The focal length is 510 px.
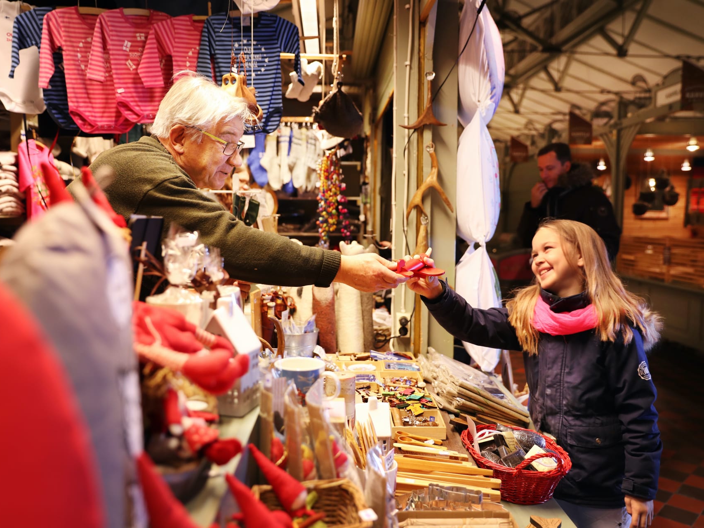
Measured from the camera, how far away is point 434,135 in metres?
2.92

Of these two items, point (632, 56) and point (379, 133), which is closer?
point (379, 133)

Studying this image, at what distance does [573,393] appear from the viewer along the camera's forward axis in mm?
1922

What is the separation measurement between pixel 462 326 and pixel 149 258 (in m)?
1.61

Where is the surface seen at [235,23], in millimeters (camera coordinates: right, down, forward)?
(-695, -1439, 3041)

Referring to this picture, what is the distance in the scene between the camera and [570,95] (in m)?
8.05

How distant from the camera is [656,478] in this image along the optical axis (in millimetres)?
1750

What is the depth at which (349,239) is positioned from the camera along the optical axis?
216 inches

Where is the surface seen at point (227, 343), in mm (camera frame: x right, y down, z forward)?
(-216, 139, 883)

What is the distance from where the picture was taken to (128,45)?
120 inches

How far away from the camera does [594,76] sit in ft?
25.1

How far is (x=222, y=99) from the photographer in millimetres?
1687

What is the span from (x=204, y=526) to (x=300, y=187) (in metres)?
5.16

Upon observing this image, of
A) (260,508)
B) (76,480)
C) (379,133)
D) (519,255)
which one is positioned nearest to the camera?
(76,480)

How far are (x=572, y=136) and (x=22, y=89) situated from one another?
715 cm

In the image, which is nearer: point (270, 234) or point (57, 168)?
point (270, 234)

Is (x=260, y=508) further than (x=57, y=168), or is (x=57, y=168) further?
(x=57, y=168)

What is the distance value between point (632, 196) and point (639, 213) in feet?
0.99

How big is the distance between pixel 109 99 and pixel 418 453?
109 inches

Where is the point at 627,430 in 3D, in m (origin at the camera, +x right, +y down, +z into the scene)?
(0.99, 0.60, 1.82)

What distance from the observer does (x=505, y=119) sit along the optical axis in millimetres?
8246

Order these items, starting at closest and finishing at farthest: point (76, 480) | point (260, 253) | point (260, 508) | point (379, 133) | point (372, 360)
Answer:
point (76, 480) → point (260, 508) → point (260, 253) → point (372, 360) → point (379, 133)

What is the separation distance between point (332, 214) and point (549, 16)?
4526mm
